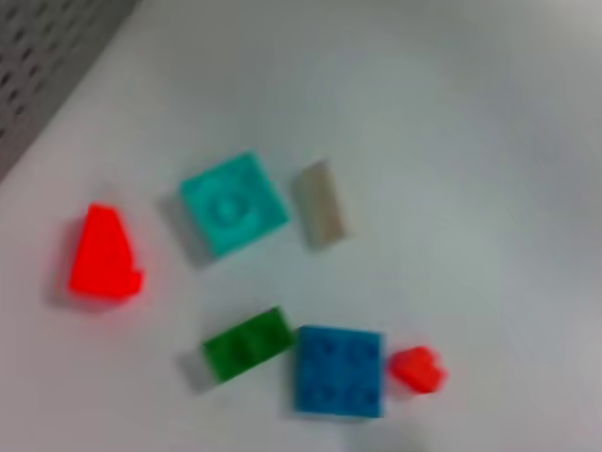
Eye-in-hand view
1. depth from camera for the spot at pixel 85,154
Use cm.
23.8
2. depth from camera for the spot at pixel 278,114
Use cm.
26.1
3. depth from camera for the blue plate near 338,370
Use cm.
22.6
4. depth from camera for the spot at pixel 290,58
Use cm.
26.9
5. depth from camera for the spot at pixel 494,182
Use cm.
27.6
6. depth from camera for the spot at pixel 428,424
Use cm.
24.0
